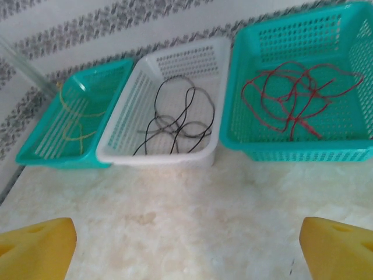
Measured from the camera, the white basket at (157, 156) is 41 cm away.
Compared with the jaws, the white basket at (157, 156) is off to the left.
